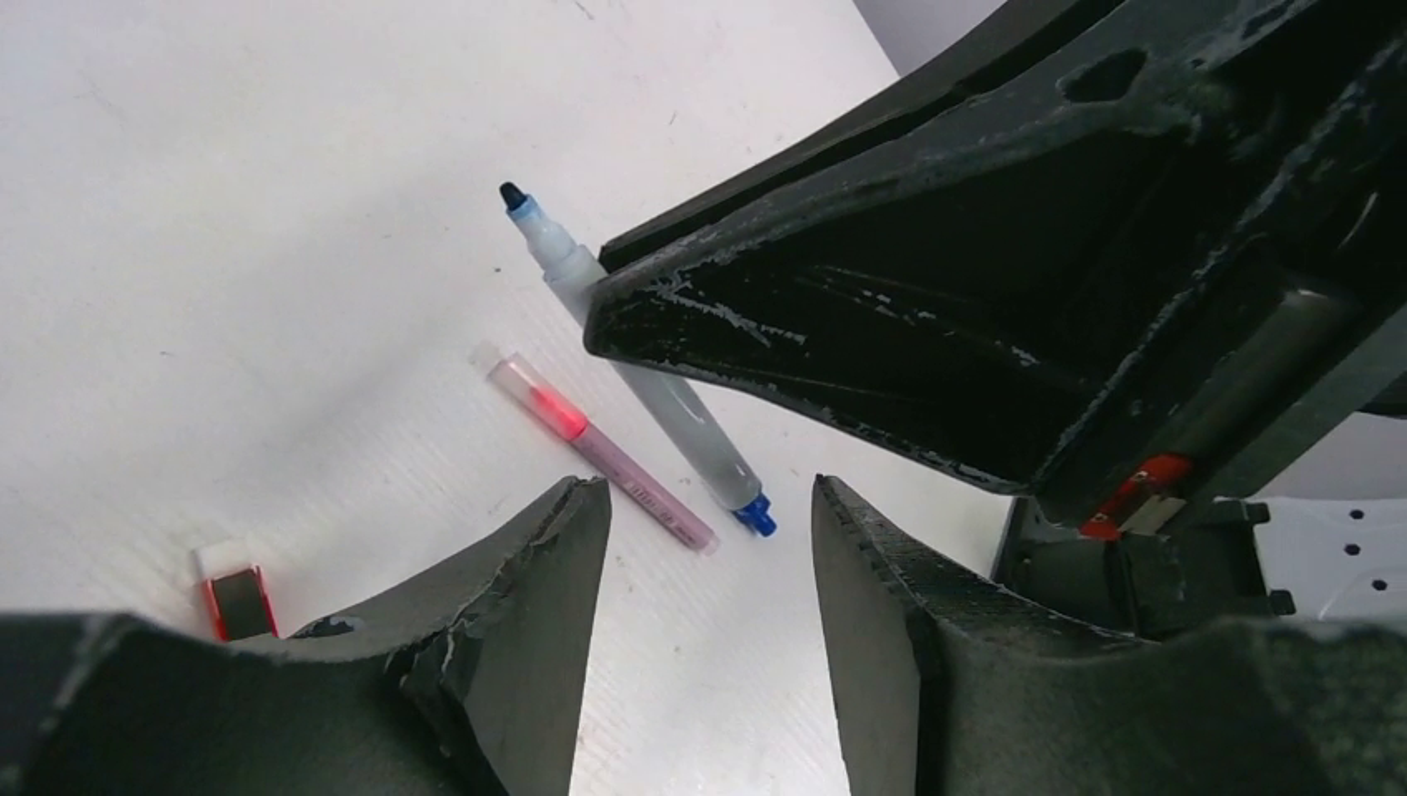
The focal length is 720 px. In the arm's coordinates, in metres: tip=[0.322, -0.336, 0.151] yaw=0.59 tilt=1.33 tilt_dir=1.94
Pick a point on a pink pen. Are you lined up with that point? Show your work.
Pink pen: pixel (515, 377)
Going straight down, the gripper lands at: (454, 567)
Error right in the image ≈ 0.013 m
Error up in the image ≈ 0.073 m
Image right, in the arm's axes = (cos(yaw), sin(yaw)) = (cos(0.59), sin(0.59)) = (0.831, 0.556)
Image up, in the arm's axes = (-sin(yaw), cos(yaw)) = (-0.556, 0.831)
Move = error right · image right + error up · image up = 0.013 · (0.831, 0.556) + 0.073 · (-0.556, 0.831) = (-0.030, 0.068) m
Target = tip + move = (0.322, -0.336) + (-0.030, 0.068) = (0.292, -0.268) m
Distance to move = √((-0.030)² + 0.068²) = 0.074 m
Lined up (within 0.02 m)? 0.074 ≥ 0.02, so no
